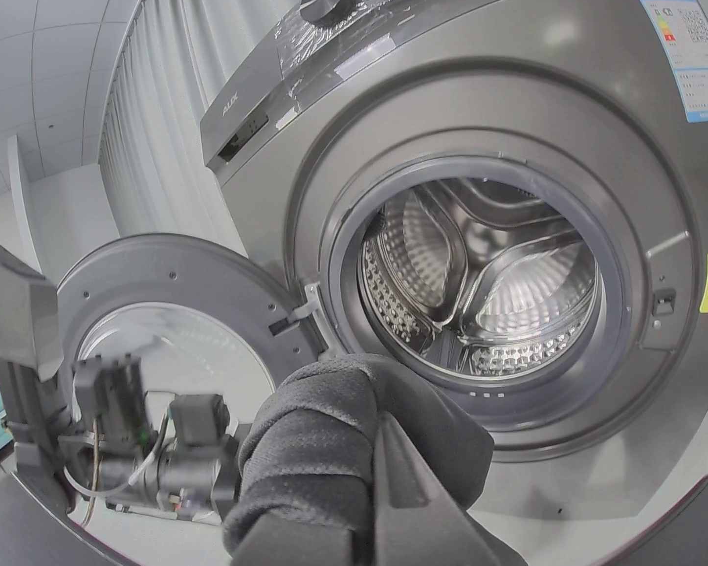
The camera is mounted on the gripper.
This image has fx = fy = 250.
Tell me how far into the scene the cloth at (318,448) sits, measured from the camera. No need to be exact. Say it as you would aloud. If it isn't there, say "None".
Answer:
Six centimetres
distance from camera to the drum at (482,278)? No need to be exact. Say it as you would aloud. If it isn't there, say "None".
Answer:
Forty-nine centimetres
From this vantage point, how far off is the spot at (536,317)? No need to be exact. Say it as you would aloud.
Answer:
Forty-six centimetres
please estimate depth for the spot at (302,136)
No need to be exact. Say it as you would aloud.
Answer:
Twenty-four centimetres
